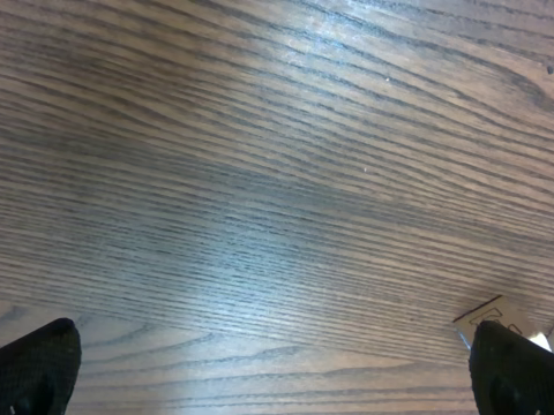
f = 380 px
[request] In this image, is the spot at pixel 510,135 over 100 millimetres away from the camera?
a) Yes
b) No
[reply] a)
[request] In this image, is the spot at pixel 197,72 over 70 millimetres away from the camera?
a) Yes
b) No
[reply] a)
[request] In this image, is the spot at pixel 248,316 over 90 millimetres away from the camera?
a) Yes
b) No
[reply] a)
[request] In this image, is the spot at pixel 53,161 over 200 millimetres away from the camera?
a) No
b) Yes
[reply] a)
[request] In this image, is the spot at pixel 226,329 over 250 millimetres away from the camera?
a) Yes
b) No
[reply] b)
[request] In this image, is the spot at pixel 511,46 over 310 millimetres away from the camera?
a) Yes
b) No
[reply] b)
